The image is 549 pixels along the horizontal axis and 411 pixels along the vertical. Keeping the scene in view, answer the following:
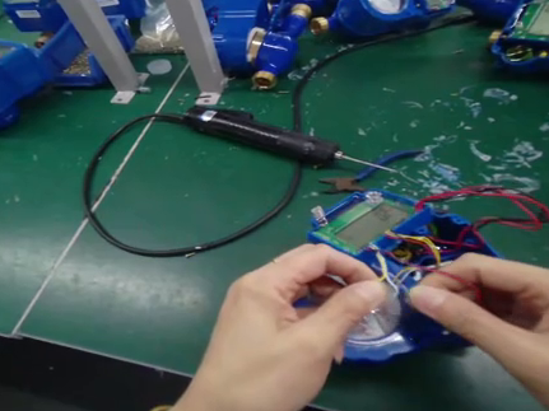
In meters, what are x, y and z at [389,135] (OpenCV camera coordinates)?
(0.131, -0.110, 0.466)

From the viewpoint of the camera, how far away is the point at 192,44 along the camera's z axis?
0.432m

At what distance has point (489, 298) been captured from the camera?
235 millimetres

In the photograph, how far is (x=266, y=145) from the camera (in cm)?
44.2

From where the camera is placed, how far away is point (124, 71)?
0.502 metres

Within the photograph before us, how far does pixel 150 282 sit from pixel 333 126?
306 mm

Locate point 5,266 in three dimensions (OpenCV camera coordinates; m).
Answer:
(-0.273, 0.081, 0.396)

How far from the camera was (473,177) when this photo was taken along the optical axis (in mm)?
424

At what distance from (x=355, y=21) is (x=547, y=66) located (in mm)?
247

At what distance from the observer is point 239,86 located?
1.753ft

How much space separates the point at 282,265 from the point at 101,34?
0.444m

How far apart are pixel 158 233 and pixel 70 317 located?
12.3 cm

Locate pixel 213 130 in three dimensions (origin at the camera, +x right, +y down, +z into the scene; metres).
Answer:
(-0.074, -0.123, 0.469)

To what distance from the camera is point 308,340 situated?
19.3 cm

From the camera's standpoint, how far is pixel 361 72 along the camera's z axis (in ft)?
1.768

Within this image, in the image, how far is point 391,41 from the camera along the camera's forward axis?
0.586 m
